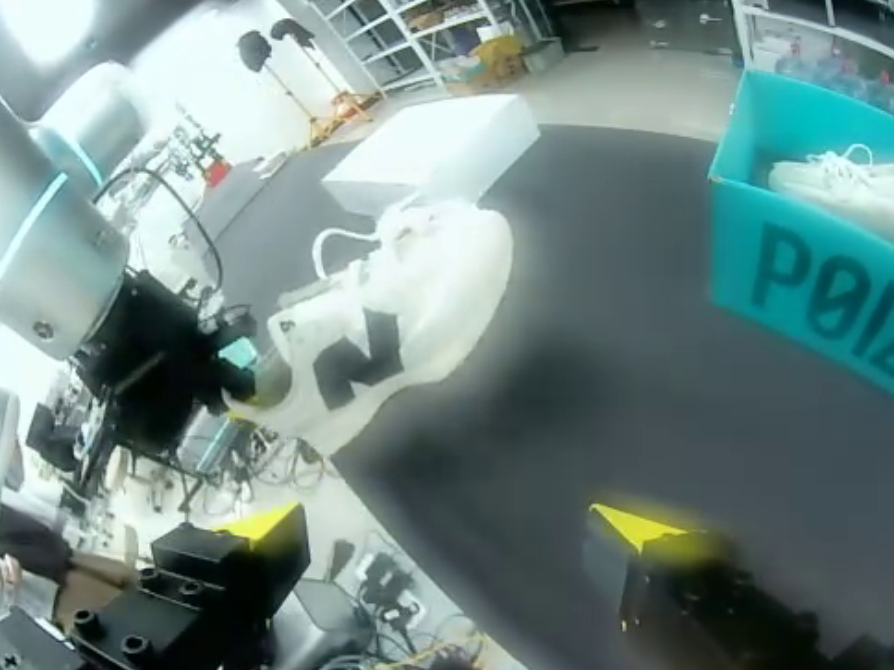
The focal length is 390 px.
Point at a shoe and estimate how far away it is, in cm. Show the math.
Position in the image: (392, 323)
Edge pixels: (316, 284), (455, 368)
Apparent span = √((455 - 316)² + (368 - 284)²) = 162 px
Physical span ≈ 13.1 cm
Depth = focal length × physical span / apparent span = 390 × 13.1 / 162 = 31.5 cm
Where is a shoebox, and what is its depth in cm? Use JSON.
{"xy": [449, 148], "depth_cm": 54.8}
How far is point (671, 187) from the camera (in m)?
0.432
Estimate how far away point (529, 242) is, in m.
0.504
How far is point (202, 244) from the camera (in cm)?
166.2
